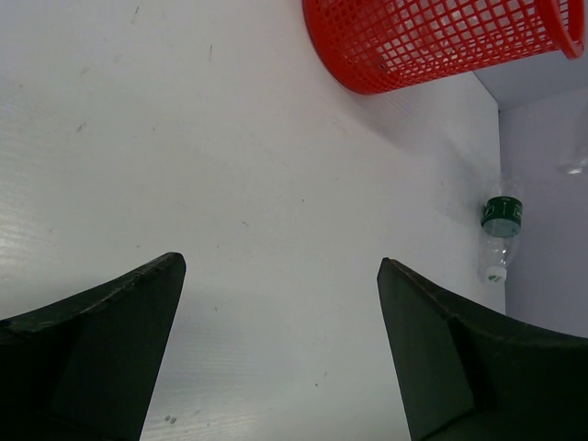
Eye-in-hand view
**Tell me if the point at <496, 40> is beyond 0.7 metres from the camera. True or false?**
False

**I need to know: is the point at <148, 165> nearer the camera than the point at <333, 205> is? True or false?**
True

**For my depth test, please say which of the point at <135, 296> and the point at <473, 223> is the farther object.**
The point at <473, 223>

**How far are the point at <496, 40> and the point at <333, 205> from each other? I need it in m.**
Approximately 0.214 metres

**nearer the camera? the point at <301, 278> or the point at <13, 284>**
The point at <13, 284>

